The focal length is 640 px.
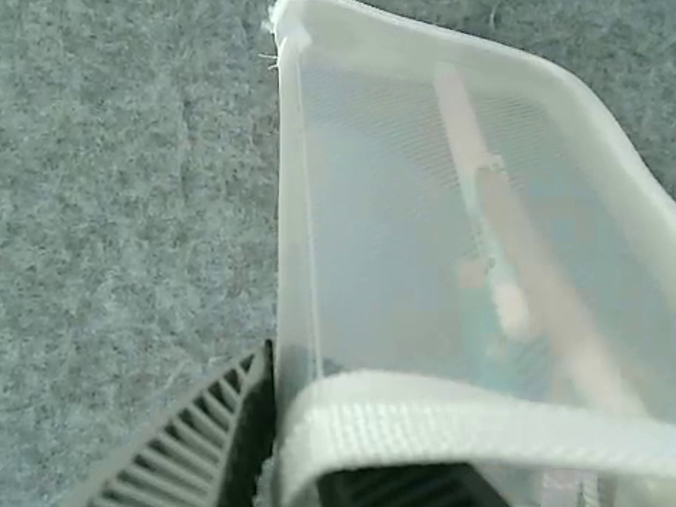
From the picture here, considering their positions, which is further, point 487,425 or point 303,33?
point 303,33

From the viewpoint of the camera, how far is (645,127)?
0.285 metres

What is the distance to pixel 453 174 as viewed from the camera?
0.819ft

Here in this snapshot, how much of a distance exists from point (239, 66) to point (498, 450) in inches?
8.28

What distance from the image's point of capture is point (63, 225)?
253mm

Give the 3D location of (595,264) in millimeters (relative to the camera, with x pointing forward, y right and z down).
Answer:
(252, 101, 4)

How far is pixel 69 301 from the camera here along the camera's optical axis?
0.823 feet

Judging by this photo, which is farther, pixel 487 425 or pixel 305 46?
pixel 305 46

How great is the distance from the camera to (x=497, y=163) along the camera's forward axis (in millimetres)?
256

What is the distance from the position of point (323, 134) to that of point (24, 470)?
171 mm

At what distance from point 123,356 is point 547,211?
0.579 feet

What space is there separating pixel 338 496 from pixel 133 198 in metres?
0.191

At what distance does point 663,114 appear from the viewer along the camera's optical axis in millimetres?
287

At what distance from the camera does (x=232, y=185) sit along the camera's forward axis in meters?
0.262

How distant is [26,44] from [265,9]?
0.310ft

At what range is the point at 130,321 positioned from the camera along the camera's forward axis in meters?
0.253

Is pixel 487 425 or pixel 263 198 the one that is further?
pixel 263 198

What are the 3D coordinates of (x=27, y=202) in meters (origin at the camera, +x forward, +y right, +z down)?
(0.253, -0.120, -0.019)

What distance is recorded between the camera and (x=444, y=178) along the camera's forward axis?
24.8 centimetres

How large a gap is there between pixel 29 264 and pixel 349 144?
0.432ft

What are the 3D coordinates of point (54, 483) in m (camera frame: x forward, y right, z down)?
(0.243, -0.108, 0.088)

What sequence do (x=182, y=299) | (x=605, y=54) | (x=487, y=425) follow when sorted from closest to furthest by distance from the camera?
1. (x=487, y=425)
2. (x=182, y=299)
3. (x=605, y=54)

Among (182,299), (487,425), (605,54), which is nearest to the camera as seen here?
(487,425)
